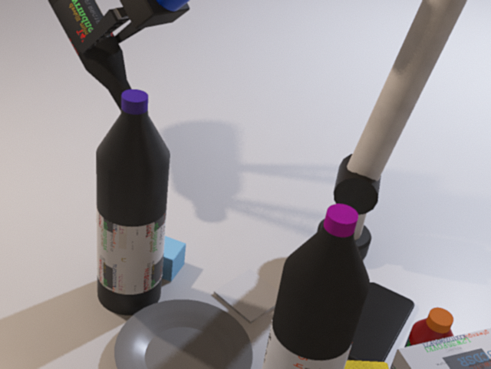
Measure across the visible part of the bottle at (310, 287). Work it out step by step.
True size ≈ 8.5 cm
Endpoints: (280, 281), (365, 299)
Size in the image = √((365 - 280)² + (299 - 281)²) = 87 px
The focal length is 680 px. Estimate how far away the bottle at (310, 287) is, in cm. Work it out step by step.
Depth = focal length × true size / size in the image = 680 × 8.5 / 87 = 66.4 cm
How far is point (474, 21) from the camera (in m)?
1.99
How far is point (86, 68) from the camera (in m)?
0.97
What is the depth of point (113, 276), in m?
0.87
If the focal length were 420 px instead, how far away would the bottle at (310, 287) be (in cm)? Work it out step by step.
Depth = focal length × true size / size in the image = 420 × 8.5 / 87 = 41.0 cm
